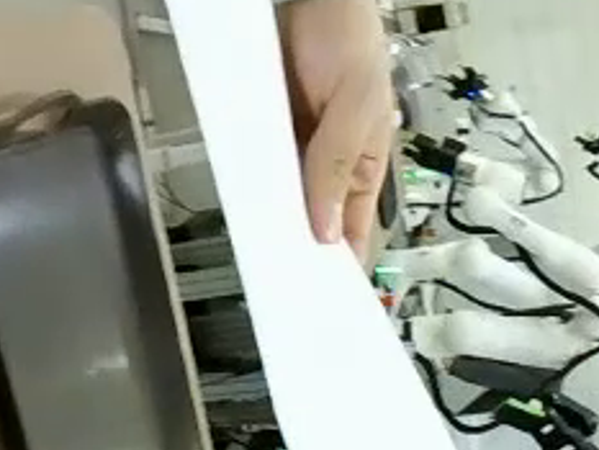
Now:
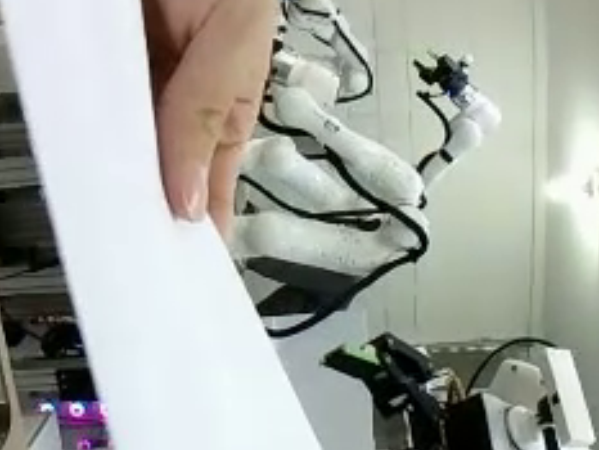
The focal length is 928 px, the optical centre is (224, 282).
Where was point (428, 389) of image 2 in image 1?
[593, 441]
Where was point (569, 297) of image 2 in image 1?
out of view
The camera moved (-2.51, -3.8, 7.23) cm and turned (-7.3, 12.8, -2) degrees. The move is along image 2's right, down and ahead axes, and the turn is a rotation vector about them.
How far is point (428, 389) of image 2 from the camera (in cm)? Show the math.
Match in image 1: (593, 441)
Lens distortion: too large to triangulate
Depth ≈ 69.4 cm
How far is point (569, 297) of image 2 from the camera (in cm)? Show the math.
Match in image 1: out of view, so can't triangulate
Depth ≈ 511.0 cm
